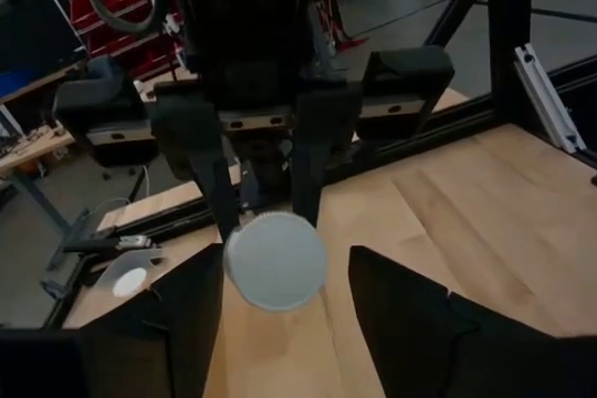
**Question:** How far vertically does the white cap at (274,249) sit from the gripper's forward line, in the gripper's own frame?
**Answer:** Up 13 millimetres

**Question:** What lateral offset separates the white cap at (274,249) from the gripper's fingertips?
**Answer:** Left 7 millimetres

